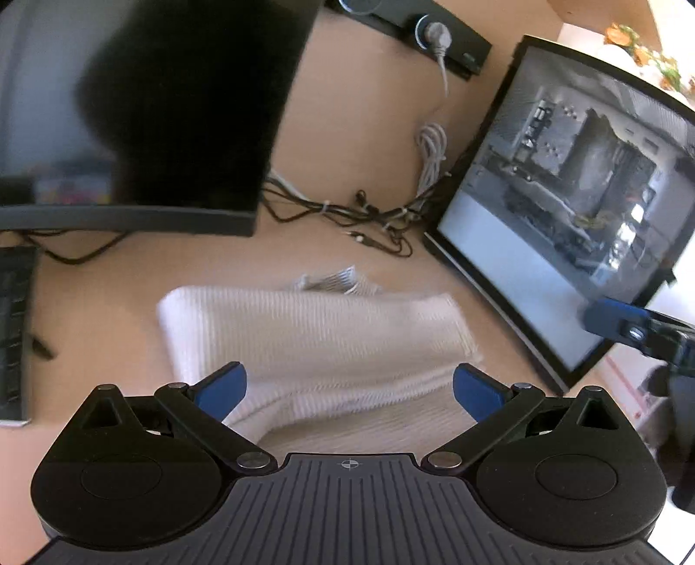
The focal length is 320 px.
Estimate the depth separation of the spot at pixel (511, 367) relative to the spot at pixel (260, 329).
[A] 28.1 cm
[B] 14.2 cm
[B] 14.2 cm
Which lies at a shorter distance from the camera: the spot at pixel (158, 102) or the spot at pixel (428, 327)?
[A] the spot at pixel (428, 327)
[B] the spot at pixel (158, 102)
[B] the spot at pixel (158, 102)
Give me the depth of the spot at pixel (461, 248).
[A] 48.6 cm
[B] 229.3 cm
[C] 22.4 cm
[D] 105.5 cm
[A] 48.6 cm
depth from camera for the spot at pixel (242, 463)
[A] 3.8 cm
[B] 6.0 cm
[B] 6.0 cm
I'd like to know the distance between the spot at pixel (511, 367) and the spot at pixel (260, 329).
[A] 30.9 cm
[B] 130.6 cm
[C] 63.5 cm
[A] 30.9 cm
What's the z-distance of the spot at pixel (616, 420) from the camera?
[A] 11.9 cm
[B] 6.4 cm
[B] 6.4 cm
